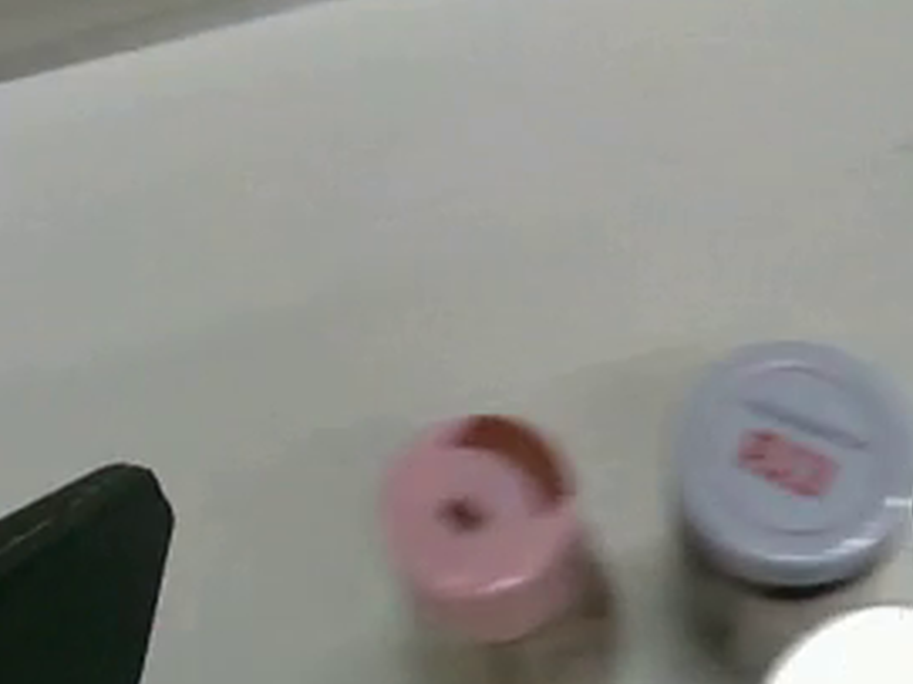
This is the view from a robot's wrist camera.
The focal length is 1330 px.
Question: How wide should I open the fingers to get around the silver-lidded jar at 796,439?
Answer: Around 5.6 centimeters.

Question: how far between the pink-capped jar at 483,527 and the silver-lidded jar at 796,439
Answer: Around 8.0 centimeters.

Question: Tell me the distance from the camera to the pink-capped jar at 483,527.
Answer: Around 30.6 centimeters.

